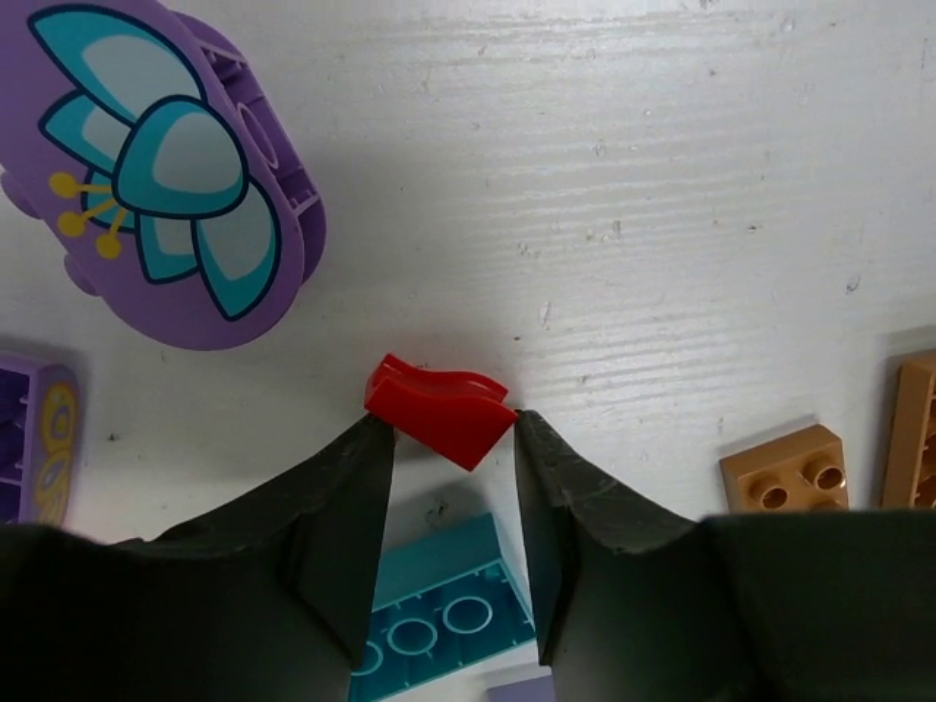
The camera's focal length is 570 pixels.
Is the purple plate at (144, 142) rightward of where the gripper currently is? no
